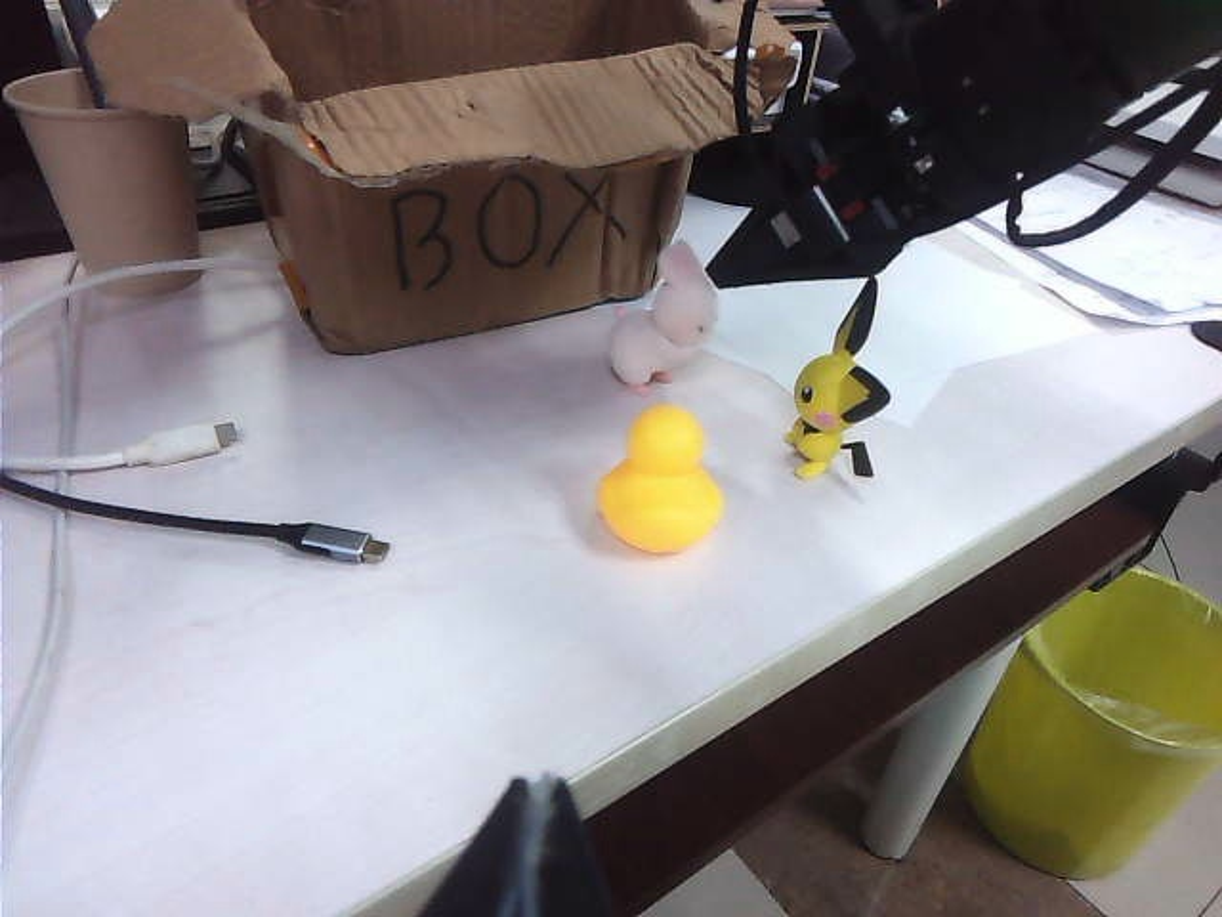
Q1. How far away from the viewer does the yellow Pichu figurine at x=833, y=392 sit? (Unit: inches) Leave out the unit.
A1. 13.0

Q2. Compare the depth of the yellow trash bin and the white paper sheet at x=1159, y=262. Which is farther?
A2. yellow trash bin

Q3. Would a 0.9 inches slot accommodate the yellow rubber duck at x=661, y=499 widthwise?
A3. No.

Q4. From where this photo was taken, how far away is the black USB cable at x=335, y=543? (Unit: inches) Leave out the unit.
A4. 11.4

